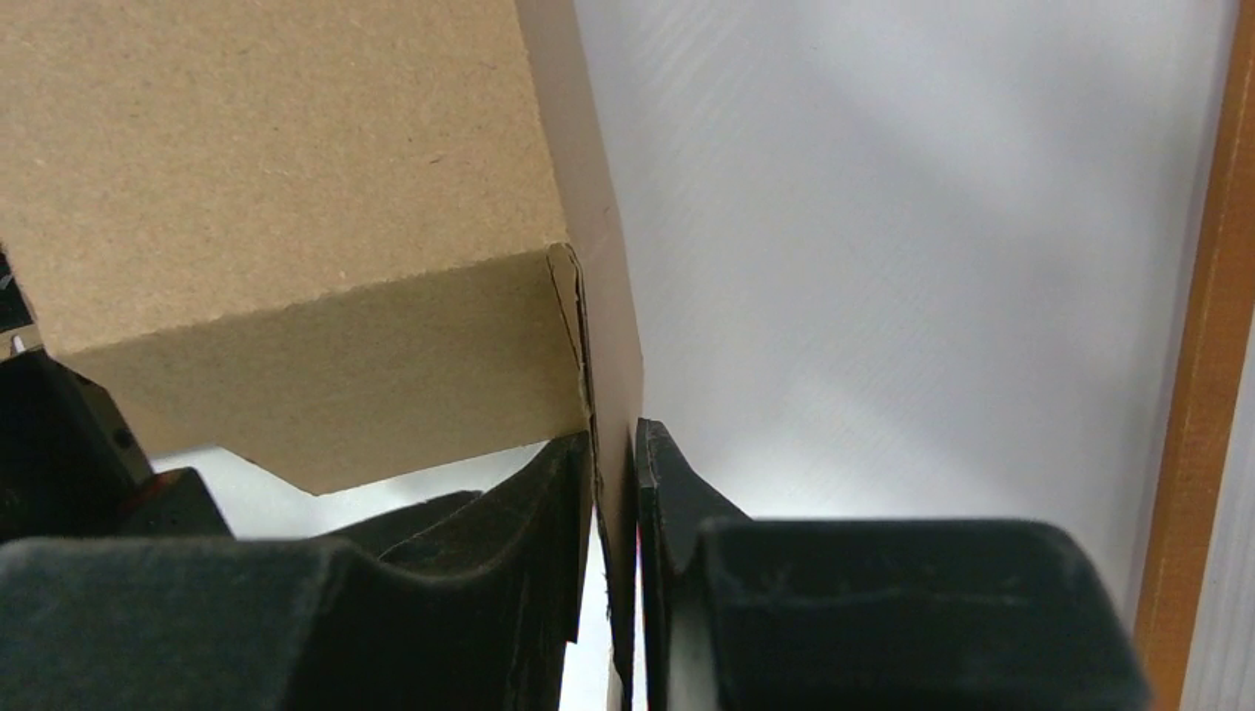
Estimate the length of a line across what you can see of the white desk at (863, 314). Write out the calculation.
True size ≈ 22.9 cm
Endpoints: (638, 314), (1183, 314)
Size in pixels = 1183 − 638 = 545 px
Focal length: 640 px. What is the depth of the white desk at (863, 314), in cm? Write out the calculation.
Distance = focal length × true size / size in pixels = 640 × 22.9 / 545 = 26.9 cm
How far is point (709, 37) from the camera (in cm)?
23.7
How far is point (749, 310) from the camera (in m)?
0.260
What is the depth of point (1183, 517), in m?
0.272
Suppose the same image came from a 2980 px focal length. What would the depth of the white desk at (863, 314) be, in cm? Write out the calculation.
Distance = focal length × true size / size in pixels = 2980 × 22.9 / 545 = 125.2 cm
